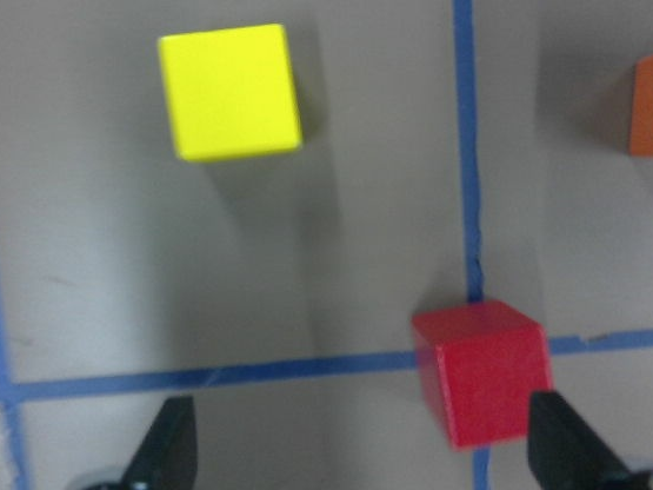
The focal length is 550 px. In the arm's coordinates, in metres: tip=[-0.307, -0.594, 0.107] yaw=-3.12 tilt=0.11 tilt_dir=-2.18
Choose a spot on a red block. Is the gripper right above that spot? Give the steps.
Red block: at (482, 355)
Going straight down, the gripper lands at: (327, 317)
Offset right in the picture ≈ 0.064 m
Offset up in the picture ≈ -0.008 m
Picture right, in the arm's axes = (cos(yaw), sin(yaw)) = (cos(-3.12), sin(-3.12)) = (-1.000, -0.022)
Picture up, in the arm's axes = (-sin(yaw), cos(yaw)) = (0.022, -1.000)
Move = offset right × picture right + offset up × picture up = 0.064 × (-1.000, -0.022) + (-0.008) × (0.022, -1.000) = (-0.064, 0.007) m
Target = tip + move = (-0.307, -0.594) + (-0.064, 0.007) = (-0.371, -0.587) m
Distance to move = √((-0.064)² + 0.007²) = 0.064 m
Lined up (within 0.02 m)? 0.064 ≥ 0.02, so no
